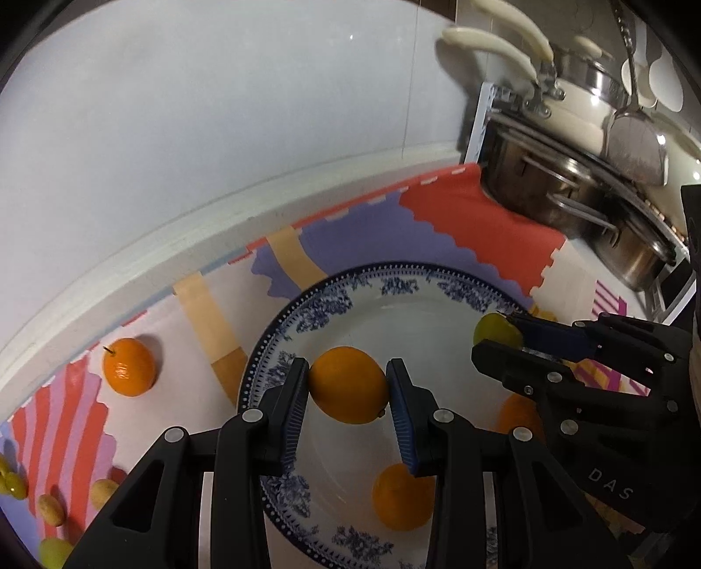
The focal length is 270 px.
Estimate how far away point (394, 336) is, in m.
0.18
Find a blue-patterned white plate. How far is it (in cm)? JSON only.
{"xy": [419, 313], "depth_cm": 18.9}
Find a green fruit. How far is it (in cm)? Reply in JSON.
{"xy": [493, 327], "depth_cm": 12.7}
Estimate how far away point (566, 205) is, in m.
0.21
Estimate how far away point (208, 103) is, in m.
0.13
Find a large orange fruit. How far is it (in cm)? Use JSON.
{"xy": [349, 388], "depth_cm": 9.8}
